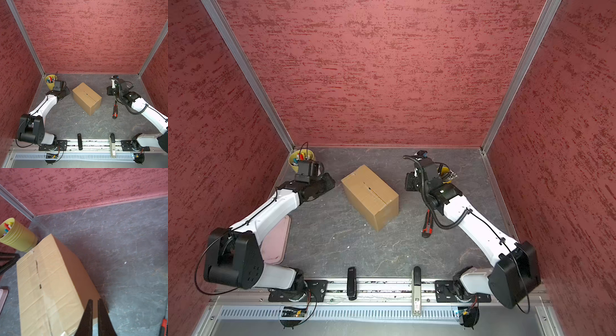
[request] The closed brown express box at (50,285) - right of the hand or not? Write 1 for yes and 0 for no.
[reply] 0
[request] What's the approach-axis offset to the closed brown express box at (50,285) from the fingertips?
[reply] 91 mm
